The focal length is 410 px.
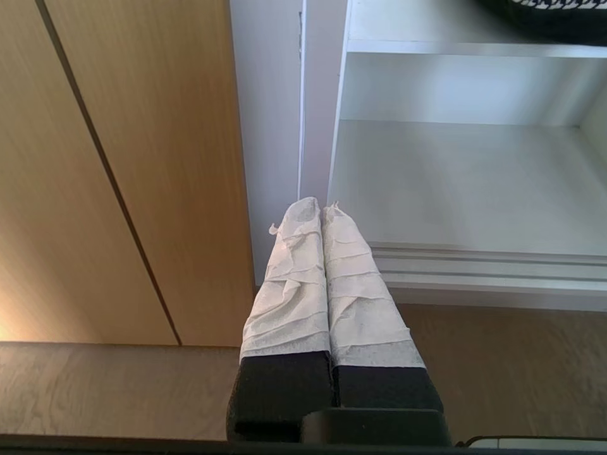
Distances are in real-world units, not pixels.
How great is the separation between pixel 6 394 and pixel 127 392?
233mm

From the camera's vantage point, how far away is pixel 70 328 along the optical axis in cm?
74.7

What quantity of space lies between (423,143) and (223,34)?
3.050 ft

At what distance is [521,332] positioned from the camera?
0.89 metres

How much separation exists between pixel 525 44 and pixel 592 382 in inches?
24.30

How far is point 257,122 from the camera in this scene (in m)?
0.56

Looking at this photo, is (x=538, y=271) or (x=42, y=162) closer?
(x=42, y=162)

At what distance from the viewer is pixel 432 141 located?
47.44 inches

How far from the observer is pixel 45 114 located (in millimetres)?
418

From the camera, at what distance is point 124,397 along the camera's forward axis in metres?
0.75

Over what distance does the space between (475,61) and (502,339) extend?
71.4 cm

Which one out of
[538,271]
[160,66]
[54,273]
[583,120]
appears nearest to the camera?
[160,66]

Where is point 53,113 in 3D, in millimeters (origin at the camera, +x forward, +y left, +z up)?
(418, 262, 120)

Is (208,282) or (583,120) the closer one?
(208,282)

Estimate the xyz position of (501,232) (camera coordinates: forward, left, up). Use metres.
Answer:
(0.980, -0.452, -0.011)

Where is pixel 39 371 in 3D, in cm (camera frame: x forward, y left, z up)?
(77.3, 51.9, -28.3)

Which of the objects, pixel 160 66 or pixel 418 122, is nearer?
pixel 160 66

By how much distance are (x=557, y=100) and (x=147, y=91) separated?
1.21 metres

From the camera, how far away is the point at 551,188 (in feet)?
3.57

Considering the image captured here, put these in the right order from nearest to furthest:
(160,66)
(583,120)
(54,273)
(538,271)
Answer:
(160,66) < (54,273) < (538,271) < (583,120)

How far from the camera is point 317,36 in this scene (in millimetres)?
477

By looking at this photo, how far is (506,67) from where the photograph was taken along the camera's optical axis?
113.5 centimetres

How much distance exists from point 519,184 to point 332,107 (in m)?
0.74
